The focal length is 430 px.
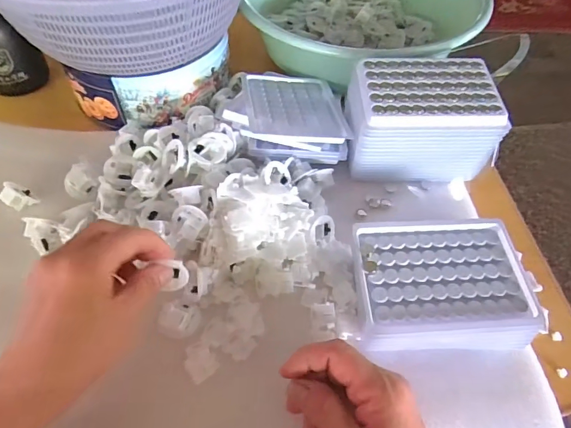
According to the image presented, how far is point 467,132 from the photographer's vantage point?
0.389m

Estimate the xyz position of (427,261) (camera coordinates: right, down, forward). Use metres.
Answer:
(0.114, 0.038, 0.344)

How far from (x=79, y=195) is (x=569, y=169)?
178.1 cm

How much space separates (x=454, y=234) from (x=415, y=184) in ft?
0.299

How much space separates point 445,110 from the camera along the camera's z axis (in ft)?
1.225

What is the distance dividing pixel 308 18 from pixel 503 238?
1.239 ft

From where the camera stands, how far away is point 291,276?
0.373m

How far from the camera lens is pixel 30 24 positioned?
1.246ft

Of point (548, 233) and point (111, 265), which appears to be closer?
point (111, 265)

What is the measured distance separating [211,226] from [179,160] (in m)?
0.076

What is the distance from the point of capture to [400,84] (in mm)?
393

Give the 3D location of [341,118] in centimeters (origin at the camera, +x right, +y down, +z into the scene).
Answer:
(5.7, -9.8, 44.1)

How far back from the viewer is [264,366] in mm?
329

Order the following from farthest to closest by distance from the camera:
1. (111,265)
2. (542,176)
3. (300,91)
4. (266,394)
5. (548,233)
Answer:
(542,176), (548,233), (300,91), (266,394), (111,265)

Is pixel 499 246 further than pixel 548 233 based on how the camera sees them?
No

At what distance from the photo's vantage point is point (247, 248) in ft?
1.150

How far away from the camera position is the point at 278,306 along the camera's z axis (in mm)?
356

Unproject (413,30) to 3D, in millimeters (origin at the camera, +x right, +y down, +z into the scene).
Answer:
(177, -254, 593)

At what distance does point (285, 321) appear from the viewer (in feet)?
1.145

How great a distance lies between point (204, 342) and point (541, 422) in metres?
0.255

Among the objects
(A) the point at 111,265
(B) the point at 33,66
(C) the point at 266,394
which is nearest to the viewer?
(A) the point at 111,265

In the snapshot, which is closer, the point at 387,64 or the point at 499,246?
the point at 499,246

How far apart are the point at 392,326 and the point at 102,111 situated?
0.380 meters
